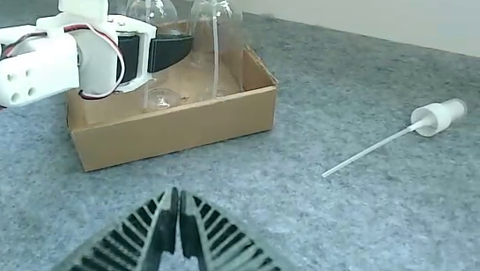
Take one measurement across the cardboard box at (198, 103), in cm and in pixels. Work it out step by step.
Real size ~ 15.3 cm
Opposite edges: (71, 134), (275, 85)
Size in pixels = sqrt((275 - 71)**2 + (134 - 85)**2) = 210 px
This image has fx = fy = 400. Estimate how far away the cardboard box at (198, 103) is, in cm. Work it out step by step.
Distance from the camera = focal length * real size / size in pixels = 400 * 15.3 / 210 = 29.1 cm
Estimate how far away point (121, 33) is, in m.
0.248
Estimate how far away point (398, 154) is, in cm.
29.4
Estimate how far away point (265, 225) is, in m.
0.250
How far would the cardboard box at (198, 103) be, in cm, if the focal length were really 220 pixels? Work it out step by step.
Distance from the camera = focal length * real size / size in pixels = 220 * 15.3 / 210 = 16.0 cm
